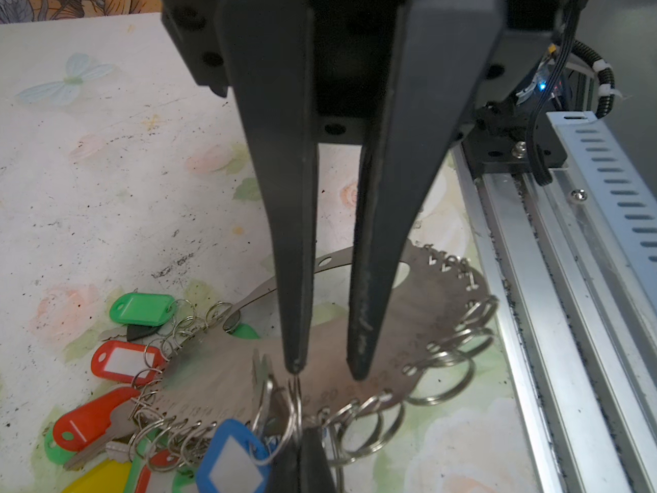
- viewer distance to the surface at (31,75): 41 centimeters
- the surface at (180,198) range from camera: 28 centimeters
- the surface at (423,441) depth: 18 centimeters
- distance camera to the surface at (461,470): 17 centimeters
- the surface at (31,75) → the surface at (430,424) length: 56 centimeters
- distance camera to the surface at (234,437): 11 centimeters
